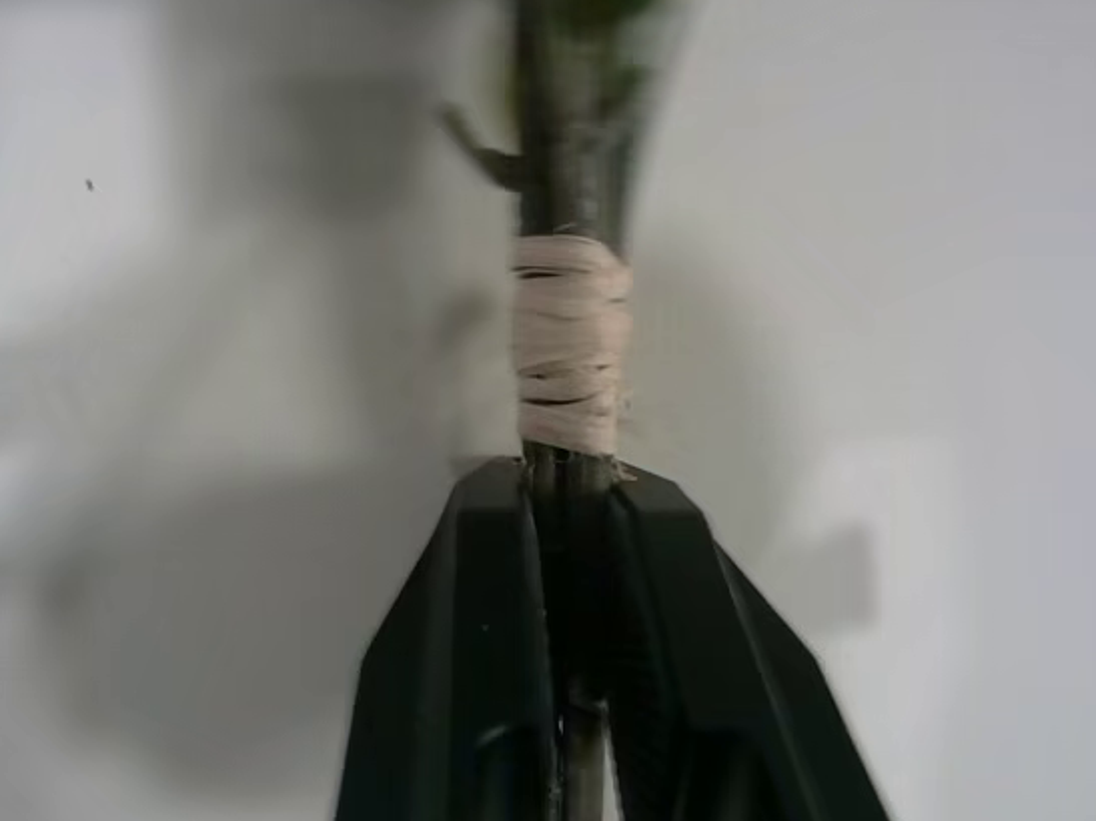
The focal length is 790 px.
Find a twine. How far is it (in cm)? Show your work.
Pixel: (566, 367)
Endpoints: (568, 448), (574, 234)
Span in pixels = √((574 − 568)² + (448 − 234)²) = 214 px
True span ≈ 2.3 cm
Depth = focal length × true span ÷ span in pixels = 790 × 2.3 ÷ 214 = 8.5 cm
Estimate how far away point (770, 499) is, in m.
0.125
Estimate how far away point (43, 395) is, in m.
0.120
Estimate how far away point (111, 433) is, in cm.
12.0
